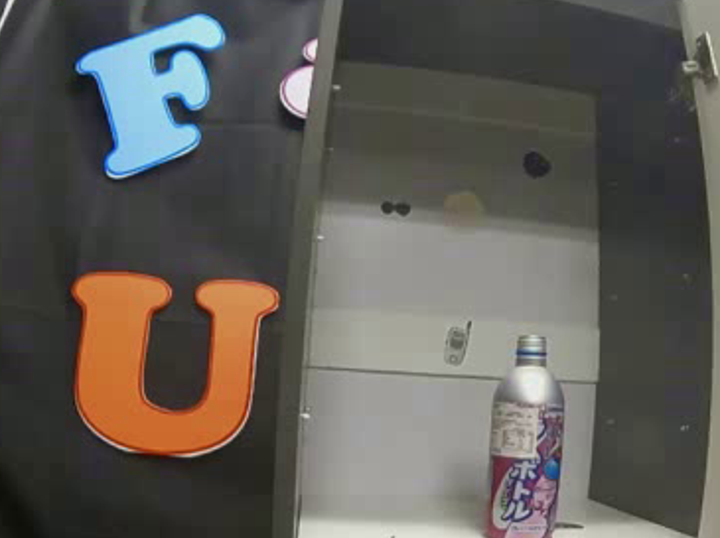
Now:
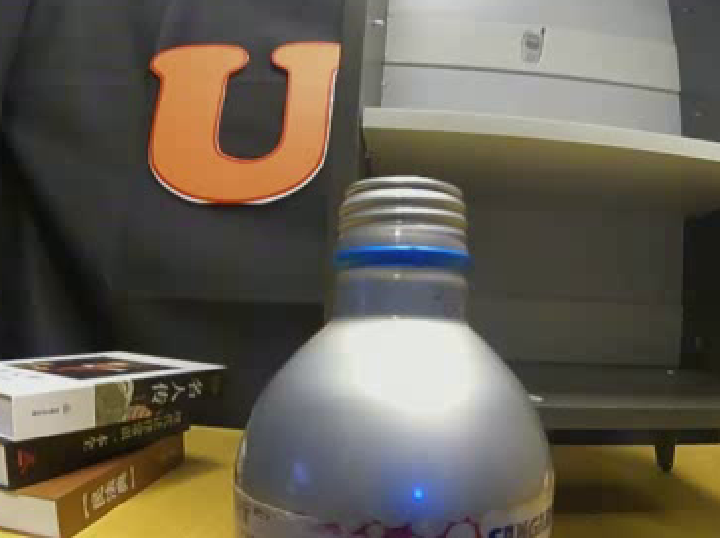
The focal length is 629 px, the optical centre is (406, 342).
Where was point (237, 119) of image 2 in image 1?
[161, 364]
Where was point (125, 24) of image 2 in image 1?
[46, 233]
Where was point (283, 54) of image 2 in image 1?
[207, 292]
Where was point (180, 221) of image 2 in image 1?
[111, 467]
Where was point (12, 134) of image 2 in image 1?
out of view
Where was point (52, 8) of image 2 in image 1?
out of view
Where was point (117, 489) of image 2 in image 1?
out of view
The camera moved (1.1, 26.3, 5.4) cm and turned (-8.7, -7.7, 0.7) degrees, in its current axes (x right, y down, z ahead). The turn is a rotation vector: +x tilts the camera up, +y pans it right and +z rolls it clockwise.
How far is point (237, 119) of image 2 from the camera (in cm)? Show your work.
Same point in image 1: (161, 364)
Lens distortion: too large to triangulate
Depth by eye ≈ 81.2 cm
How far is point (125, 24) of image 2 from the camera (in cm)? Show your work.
Same point in image 1: (46, 233)
Lens distortion: too large to triangulate
Depth by eye ≈ 80.4 cm
